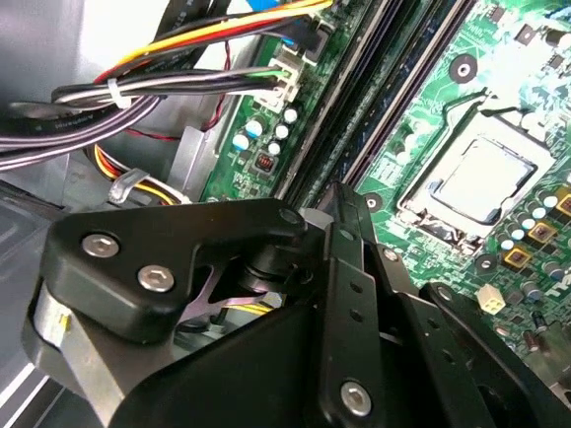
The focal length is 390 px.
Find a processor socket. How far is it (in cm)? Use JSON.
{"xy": [485, 162], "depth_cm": 18.3}
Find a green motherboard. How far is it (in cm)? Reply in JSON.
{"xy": [496, 184], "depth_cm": 18.8}
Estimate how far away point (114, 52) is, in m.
0.195
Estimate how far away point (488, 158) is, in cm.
18.2
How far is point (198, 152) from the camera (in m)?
0.205
